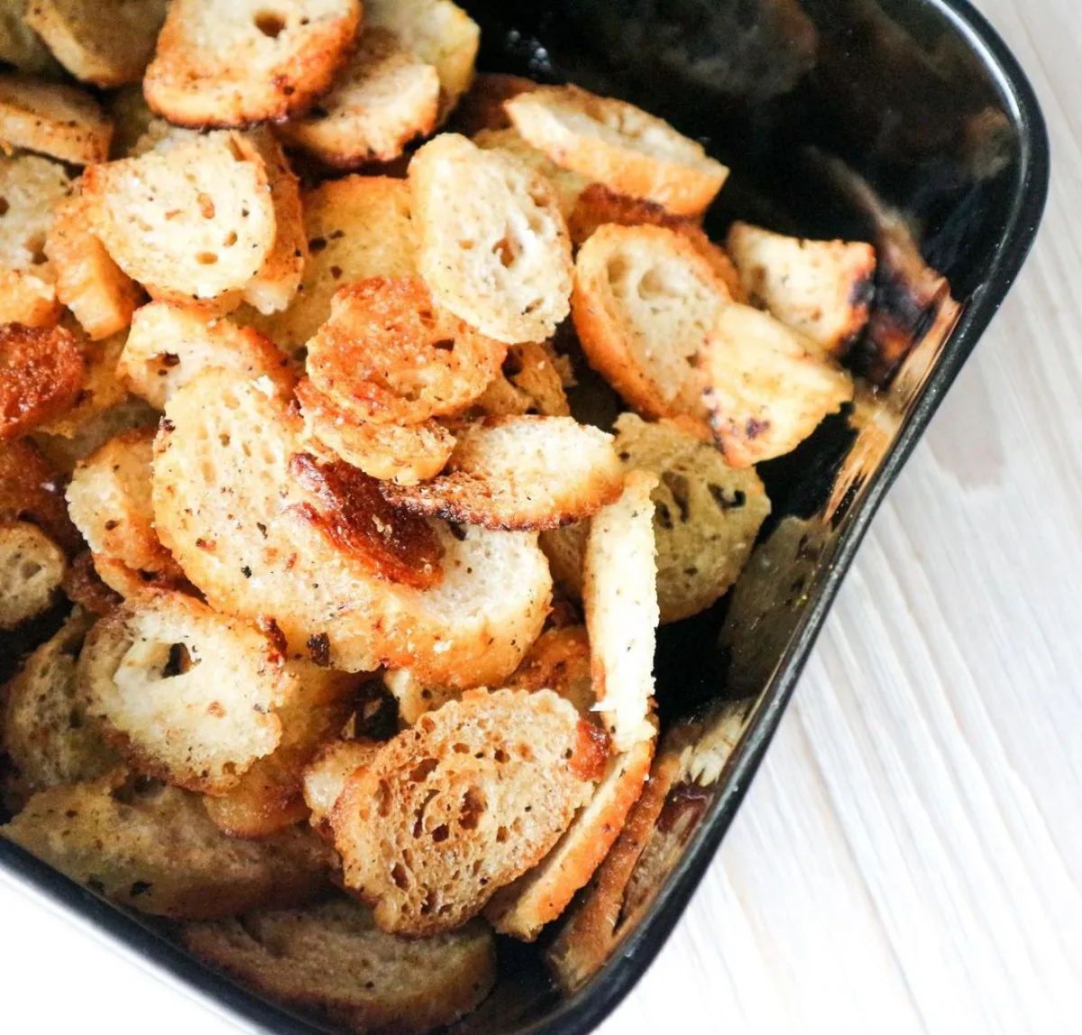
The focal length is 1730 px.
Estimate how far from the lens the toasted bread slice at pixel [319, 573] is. 12.8 inches
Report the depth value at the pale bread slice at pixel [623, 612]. 12.9 inches
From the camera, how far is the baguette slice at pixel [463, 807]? 13.0 inches
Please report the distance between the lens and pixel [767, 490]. 14.7 inches
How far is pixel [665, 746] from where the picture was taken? 13.4 inches
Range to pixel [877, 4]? 13.3 inches
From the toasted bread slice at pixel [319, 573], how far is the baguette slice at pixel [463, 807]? 2.1 inches
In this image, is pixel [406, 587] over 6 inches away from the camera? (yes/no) Yes
